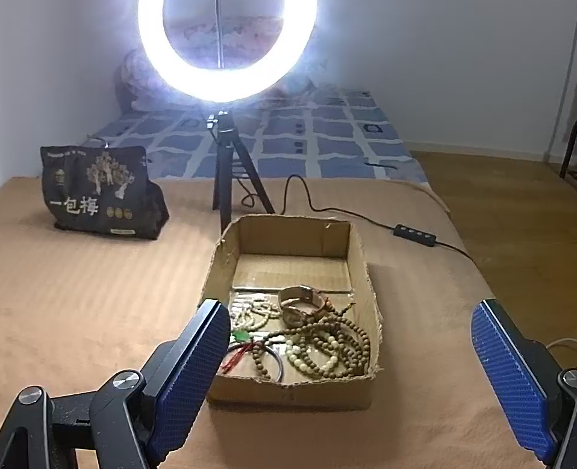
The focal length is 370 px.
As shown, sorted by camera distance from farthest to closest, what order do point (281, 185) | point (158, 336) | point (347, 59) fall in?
point (347, 59), point (281, 185), point (158, 336)

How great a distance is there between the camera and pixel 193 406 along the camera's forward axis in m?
0.090

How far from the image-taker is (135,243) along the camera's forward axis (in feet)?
1.853

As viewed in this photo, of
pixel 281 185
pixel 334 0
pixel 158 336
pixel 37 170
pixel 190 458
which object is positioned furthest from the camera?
pixel 334 0

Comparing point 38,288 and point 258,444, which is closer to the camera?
point 258,444

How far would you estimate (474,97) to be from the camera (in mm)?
1617

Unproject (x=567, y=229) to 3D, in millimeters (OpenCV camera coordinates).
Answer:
(1100, -1, 1172)

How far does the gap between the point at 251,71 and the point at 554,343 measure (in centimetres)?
91.4

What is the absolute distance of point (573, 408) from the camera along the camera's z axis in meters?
0.058

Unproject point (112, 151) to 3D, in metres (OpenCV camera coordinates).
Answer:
(-0.275, -0.120, 0.516)

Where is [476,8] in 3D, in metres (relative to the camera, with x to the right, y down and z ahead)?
(0.866, -1.087, 1.362)

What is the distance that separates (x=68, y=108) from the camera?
0.936m

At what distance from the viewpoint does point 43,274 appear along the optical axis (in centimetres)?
48.8

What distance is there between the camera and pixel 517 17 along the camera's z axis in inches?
53.18

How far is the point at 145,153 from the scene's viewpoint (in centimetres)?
51.9

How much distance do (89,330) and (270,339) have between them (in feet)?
0.756

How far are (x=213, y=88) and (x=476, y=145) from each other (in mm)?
1718

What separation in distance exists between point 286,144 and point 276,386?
77.5 centimetres

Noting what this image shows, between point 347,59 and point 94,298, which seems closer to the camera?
point 94,298

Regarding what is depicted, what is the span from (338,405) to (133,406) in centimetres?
28.6

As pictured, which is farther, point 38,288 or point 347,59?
point 347,59

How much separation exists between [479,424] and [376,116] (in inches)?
44.73

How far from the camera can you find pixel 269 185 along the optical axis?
73.0 cm
